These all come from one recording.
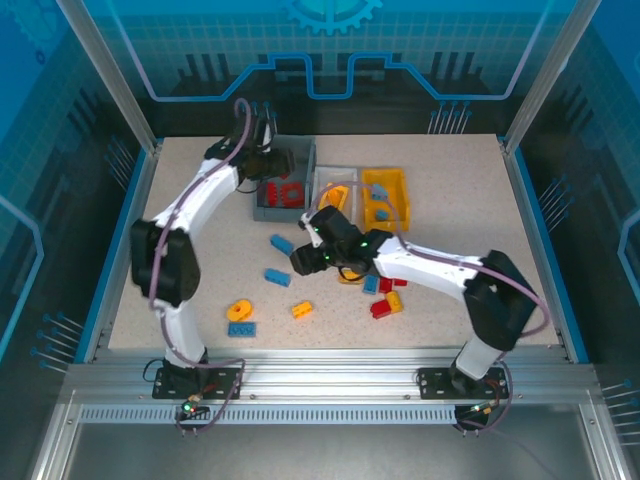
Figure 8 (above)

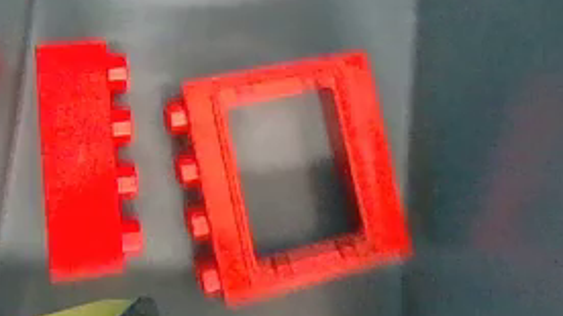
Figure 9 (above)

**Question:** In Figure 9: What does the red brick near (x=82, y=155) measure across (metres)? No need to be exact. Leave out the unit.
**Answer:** 0.02

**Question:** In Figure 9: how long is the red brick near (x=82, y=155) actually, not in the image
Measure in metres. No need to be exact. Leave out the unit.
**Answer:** 0.06

